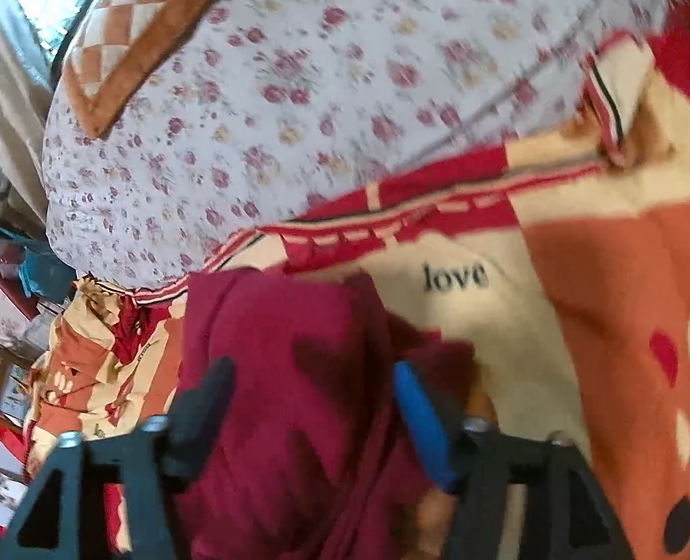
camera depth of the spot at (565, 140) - 22 cm
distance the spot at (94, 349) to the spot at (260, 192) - 51 cm
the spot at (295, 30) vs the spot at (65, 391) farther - the spot at (65, 391)
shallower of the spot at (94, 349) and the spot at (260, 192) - the spot at (260, 192)
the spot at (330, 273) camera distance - 31 cm
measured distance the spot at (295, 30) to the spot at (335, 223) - 23 cm
